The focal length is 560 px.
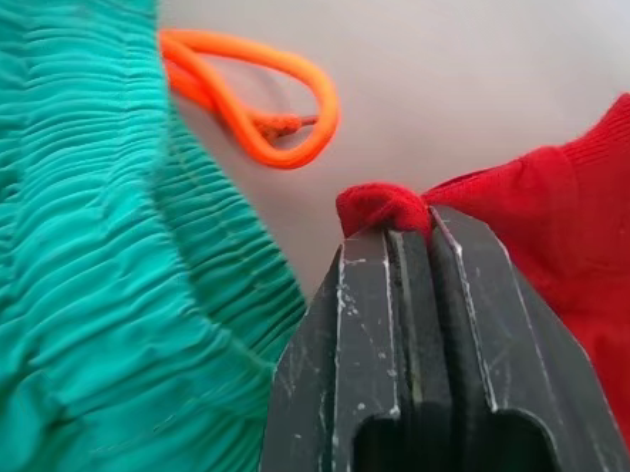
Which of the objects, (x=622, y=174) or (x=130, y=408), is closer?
(x=130, y=408)

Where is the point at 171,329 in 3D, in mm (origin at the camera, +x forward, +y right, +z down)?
(78, -19, 12)

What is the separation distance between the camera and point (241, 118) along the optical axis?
0.423 ft

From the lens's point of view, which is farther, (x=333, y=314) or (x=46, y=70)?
(x=46, y=70)

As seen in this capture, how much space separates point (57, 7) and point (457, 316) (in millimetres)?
97

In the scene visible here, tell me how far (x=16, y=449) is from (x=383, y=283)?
5.2 centimetres

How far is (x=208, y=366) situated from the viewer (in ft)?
0.26

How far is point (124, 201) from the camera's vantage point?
0.283ft

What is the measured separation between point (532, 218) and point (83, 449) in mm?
82

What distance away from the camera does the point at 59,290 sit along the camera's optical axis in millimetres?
78

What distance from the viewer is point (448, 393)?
0.06 meters

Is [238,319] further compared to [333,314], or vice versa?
[238,319]

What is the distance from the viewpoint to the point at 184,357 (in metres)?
0.08

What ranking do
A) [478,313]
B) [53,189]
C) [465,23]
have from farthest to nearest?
[465,23] > [53,189] > [478,313]

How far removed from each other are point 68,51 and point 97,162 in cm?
2.8

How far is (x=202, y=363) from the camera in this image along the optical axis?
0.08 meters

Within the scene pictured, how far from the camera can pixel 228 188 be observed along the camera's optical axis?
0.363 ft

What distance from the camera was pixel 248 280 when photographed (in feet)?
0.33

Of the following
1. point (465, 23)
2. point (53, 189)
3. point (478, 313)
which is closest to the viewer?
point (478, 313)

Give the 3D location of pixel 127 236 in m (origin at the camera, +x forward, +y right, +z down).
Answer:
(0.083, -0.027, 0.000)

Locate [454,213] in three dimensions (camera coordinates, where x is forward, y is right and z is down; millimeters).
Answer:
(83, 21, -3)

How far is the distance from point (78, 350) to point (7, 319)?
0.036 ft
